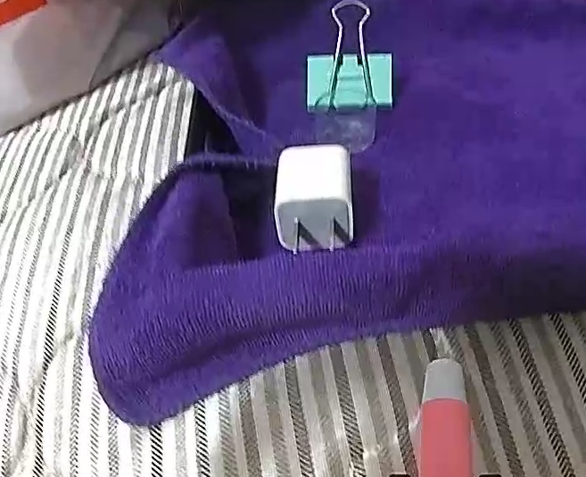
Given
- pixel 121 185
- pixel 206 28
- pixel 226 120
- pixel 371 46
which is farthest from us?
pixel 371 46

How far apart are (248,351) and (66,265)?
0.342 ft

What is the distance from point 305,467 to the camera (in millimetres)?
154

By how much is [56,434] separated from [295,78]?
8.08 inches

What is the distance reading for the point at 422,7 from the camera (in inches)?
11.75

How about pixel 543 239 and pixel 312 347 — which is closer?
pixel 543 239

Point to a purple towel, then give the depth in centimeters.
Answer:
(522,197), 21.4 centimeters

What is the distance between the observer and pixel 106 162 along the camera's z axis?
10.75 inches

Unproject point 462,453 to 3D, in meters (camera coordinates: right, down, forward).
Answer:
(0.035, 0.046, 0.106)

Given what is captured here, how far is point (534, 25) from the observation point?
0.30m

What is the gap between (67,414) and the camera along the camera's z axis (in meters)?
0.18

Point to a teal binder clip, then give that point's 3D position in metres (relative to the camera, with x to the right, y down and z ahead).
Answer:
(350, 77), at (0.024, -0.080, 0.262)

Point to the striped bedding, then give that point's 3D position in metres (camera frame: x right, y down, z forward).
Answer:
(30, 447), at (-0.098, 0.067, 0.171)

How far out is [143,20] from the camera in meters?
0.33

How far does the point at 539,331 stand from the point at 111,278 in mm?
146

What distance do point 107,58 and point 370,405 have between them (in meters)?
0.27

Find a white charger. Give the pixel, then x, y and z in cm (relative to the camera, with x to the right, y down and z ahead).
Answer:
(311,197), at (0.6, -1.4, 18.9)

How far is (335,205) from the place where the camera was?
190 mm

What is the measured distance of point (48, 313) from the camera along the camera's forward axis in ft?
0.69

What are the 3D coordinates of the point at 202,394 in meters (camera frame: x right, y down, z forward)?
(-0.031, 0.049, 0.173)
